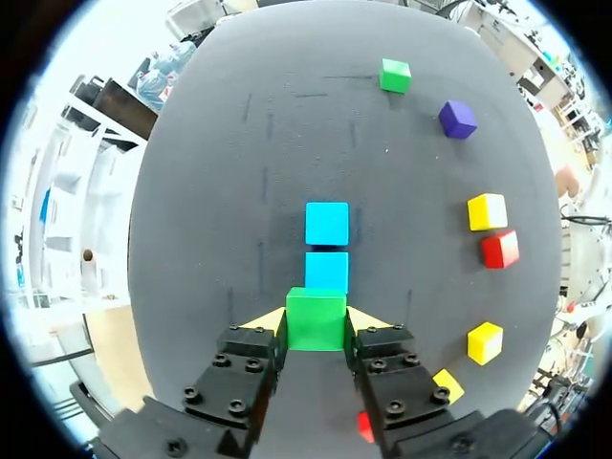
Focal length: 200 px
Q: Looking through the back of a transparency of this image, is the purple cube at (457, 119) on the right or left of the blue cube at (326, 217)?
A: Left
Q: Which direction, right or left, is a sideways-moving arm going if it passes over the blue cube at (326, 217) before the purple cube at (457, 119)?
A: Right
